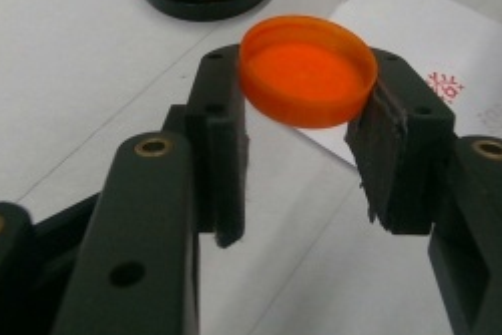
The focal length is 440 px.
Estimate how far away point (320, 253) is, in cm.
14.6
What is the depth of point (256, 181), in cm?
16.0
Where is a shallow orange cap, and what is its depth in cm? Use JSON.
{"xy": [308, 69], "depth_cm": 8.0}
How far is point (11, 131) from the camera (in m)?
0.169
